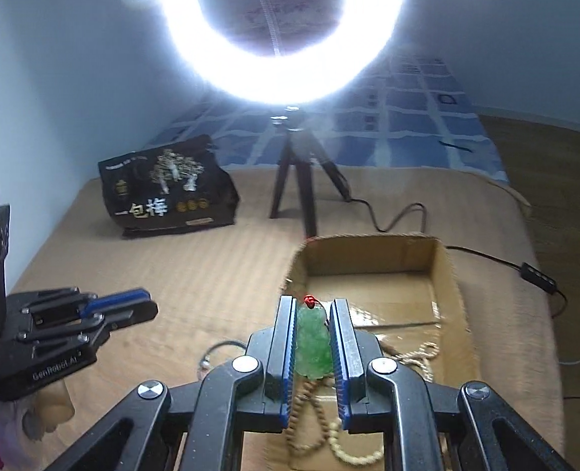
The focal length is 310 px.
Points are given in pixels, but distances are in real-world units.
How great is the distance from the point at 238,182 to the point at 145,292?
0.396 meters

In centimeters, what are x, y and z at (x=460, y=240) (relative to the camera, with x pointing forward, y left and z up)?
(39.1, -24.2, -0.8)

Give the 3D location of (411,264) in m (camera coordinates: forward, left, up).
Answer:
(0.357, -0.149, -0.036)

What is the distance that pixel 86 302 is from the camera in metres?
0.201

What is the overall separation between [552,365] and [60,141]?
1052 millimetres

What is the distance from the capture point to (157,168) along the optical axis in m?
0.456

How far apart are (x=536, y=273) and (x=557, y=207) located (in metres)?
0.808

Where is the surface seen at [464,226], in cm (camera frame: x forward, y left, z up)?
(40.8, -26.1, 1.2)

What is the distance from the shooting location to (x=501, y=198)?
0.436m

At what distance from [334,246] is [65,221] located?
0.681m

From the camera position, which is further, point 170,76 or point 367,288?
point 170,76

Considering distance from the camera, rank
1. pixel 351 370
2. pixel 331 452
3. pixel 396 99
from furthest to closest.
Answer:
pixel 396 99 → pixel 331 452 → pixel 351 370

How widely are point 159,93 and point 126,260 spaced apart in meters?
0.721

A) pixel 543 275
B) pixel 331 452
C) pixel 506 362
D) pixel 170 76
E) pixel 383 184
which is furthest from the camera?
pixel 170 76

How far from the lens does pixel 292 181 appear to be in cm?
56.1

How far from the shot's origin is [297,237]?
0.460 meters

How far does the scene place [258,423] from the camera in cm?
6.9

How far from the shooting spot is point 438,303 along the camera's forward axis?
0.318 metres

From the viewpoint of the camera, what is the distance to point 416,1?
104.7 cm

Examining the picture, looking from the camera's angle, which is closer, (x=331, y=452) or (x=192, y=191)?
(x=331, y=452)

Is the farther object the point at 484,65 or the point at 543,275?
the point at 484,65

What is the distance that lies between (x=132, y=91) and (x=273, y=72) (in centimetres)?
76.6

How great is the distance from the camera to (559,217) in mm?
766
